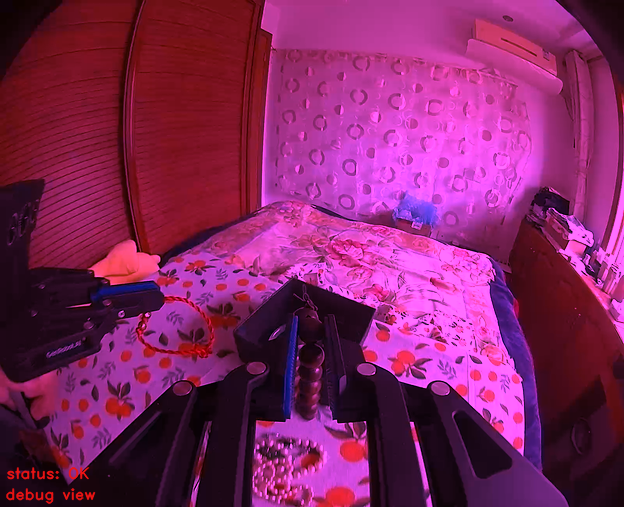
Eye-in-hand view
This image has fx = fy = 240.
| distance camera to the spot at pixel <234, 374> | 7.1 centimeters |
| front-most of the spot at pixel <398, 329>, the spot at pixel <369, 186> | the spot at pixel <398, 329> |
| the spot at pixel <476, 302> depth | 85.7 centimeters |
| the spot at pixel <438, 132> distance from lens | 151.1 centimeters |
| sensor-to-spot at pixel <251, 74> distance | 98.7 centimeters |
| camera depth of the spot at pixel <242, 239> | 105.2 centimeters |
